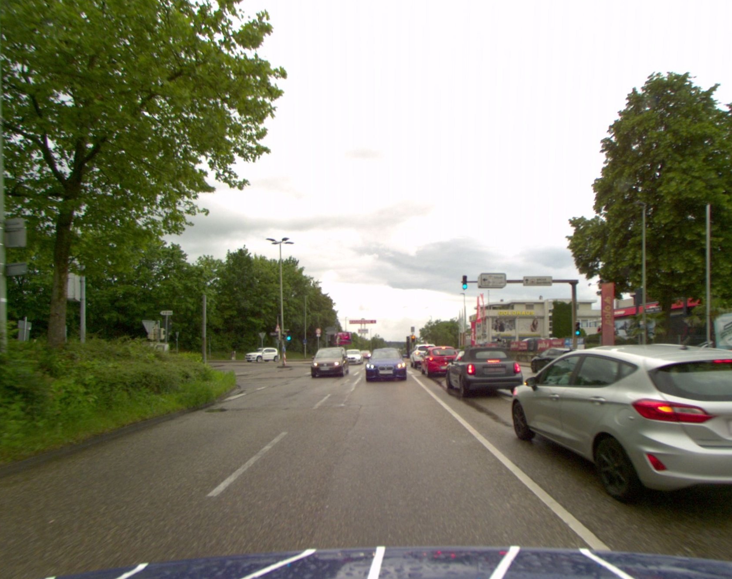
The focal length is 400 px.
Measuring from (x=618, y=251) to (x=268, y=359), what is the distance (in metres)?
36.0

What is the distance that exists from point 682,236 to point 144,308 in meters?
46.3

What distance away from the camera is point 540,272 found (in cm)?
2433

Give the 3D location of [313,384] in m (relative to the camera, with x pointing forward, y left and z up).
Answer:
(17.63, 2.36, -4.34)

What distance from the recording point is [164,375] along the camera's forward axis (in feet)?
35.2

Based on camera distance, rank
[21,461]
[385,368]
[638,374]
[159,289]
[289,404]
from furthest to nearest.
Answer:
[159,289] > [385,368] > [289,404] > [21,461] > [638,374]

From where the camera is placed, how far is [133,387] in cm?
924

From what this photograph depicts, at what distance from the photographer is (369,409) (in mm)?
10349

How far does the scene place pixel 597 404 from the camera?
12.8 feet

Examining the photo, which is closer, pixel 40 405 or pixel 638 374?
pixel 638 374

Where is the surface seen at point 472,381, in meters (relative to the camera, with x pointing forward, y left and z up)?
(10.61, -2.97, -2.56)

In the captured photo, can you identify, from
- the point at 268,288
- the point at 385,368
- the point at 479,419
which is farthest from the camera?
the point at 268,288

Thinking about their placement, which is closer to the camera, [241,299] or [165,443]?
[165,443]

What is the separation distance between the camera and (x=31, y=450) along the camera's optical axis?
588 cm

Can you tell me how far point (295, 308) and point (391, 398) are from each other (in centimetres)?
5086

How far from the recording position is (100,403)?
8.14 metres

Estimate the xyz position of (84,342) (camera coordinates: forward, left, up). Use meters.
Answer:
(10.92, 7.58, -1.48)

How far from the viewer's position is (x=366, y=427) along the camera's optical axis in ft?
25.4

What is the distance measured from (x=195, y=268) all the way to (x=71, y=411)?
4334cm

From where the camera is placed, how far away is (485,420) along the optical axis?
7.98m

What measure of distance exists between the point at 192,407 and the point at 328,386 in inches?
271

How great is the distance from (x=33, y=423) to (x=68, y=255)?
5.95 metres

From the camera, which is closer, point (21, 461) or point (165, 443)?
point (21, 461)
